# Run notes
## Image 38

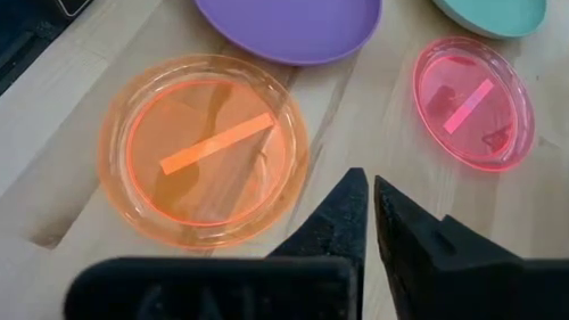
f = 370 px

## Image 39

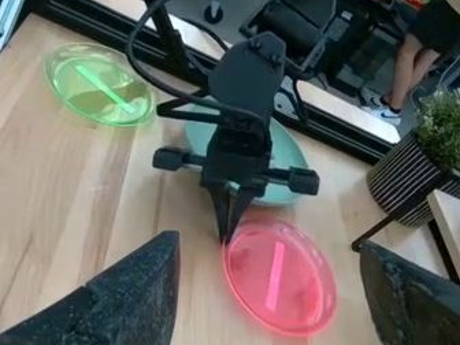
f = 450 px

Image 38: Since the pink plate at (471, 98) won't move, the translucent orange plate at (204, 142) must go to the right in the image to meet it.
